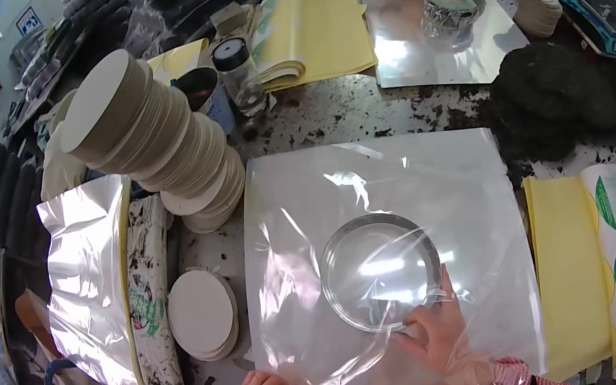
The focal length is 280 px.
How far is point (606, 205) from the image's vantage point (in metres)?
0.310

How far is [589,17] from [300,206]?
44.01 inches

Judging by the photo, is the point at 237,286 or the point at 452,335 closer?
the point at 452,335

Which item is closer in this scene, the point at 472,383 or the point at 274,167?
the point at 472,383

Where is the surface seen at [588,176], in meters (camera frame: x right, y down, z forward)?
(0.585, -0.037, 0.361)

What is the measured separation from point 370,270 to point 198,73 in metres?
0.608

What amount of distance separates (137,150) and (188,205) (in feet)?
0.544

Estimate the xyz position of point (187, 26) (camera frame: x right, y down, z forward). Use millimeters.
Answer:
(-727, -892, 1240)

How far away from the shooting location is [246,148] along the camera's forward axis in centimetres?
60.5

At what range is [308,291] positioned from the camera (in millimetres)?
397

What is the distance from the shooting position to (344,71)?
635 mm

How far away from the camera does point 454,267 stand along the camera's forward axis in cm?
38.7

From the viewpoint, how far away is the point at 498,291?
350mm

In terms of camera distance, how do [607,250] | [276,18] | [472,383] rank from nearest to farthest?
[472,383] → [607,250] → [276,18]

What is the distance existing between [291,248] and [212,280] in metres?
0.168

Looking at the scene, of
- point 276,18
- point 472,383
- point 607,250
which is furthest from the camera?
point 276,18

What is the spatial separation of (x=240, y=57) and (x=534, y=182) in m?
0.618

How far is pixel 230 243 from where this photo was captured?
1.723 feet

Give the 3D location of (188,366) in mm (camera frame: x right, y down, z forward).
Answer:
(-263, 338, 442)

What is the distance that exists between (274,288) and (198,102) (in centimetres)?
37.6

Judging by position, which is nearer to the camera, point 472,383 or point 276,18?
point 472,383

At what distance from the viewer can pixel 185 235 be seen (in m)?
0.558

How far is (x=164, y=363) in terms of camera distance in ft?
1.342
